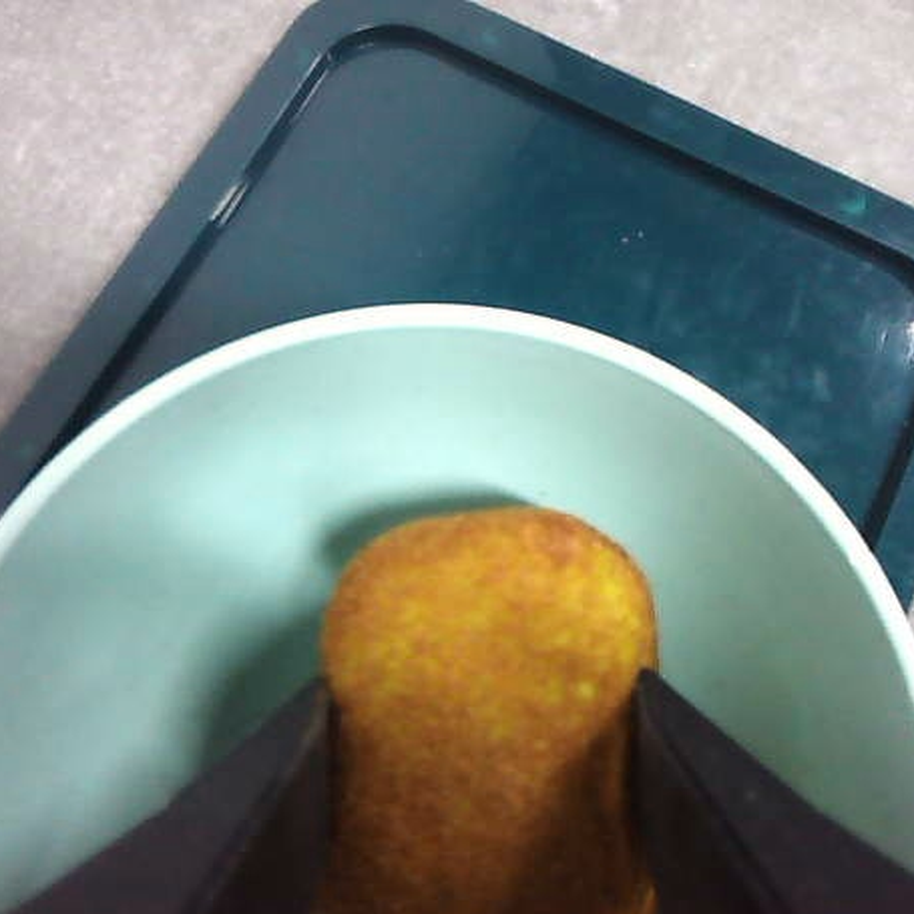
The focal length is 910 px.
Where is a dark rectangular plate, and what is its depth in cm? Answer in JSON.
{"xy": [418, 149], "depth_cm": 19.6}
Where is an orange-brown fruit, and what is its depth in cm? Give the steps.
Location: (491, 633)
Edges: (337, 734), (628, 739)
Span in pixels = √((628 − 337)² + (739 − 734)²) = 291 px
Real span ≈ 3.5 cm
Distance from the camera = focal length × real span ÷ span in pixels = 910 × 3.5 ÷ 291 = 10.9 cm
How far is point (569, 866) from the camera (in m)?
0.105
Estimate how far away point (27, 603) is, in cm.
11.6
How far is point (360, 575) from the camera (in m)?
0.117
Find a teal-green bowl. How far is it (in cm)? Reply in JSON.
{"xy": [129, 621], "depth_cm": 13.7}
